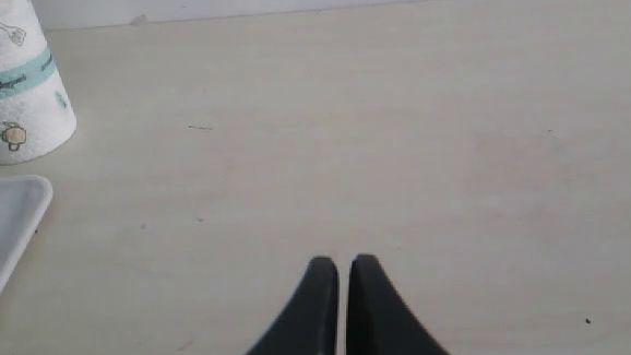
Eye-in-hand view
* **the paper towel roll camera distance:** 43.6 centimeters
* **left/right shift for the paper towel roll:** 24.4 centimeters to the left
